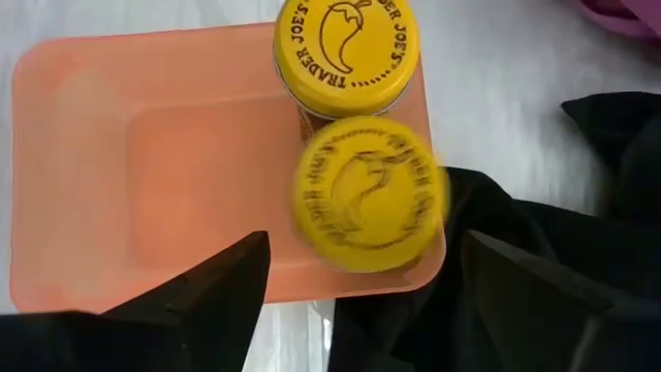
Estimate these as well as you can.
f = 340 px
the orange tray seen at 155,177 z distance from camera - 21.4 cm
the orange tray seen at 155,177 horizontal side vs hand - left
